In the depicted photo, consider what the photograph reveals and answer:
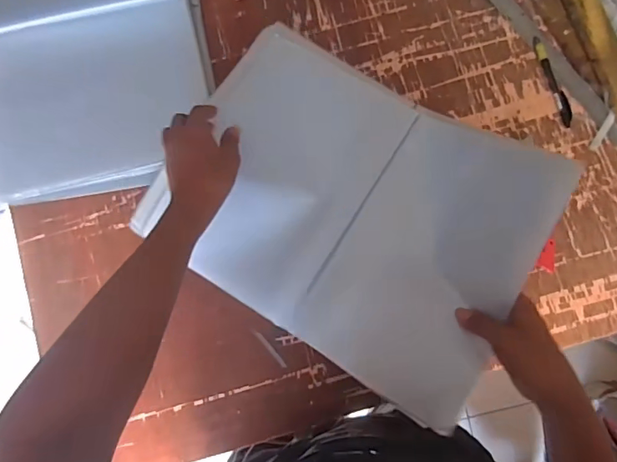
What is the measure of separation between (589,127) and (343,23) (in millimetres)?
376

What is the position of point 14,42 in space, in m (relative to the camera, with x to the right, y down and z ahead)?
(-0.405, -0.261, 0.682)

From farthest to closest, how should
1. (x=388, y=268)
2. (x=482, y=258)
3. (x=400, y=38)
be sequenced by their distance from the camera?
(x=400, y=38) → (x=388, y=268) → (x=482, y=258)

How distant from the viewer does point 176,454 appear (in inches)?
24.35

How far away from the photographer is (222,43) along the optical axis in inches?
27.41

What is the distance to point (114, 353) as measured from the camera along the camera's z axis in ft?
1.31

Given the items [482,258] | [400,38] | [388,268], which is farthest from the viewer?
[400,38]

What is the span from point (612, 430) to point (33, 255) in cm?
136.2

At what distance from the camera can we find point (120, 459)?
0.62 m

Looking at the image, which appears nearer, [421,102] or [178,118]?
[178,118]

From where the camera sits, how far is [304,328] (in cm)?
61.8

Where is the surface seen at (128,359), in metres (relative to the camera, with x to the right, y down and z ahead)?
(-0.149, 0.107, 0.405)

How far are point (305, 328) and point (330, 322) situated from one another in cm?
3.3

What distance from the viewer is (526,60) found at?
659 mm

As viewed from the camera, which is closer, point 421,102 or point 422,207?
point 422,207

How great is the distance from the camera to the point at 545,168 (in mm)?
514

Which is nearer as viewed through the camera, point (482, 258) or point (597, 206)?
point (482, 258)

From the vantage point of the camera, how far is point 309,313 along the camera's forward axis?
0.62 meters

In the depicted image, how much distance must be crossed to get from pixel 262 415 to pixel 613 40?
703 mm

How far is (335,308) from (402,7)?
44.2 centimetres

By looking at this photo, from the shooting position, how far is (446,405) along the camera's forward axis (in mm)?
538

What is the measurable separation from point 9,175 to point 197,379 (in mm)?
380

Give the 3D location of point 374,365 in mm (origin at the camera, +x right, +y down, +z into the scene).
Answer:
(83, 168, 589)
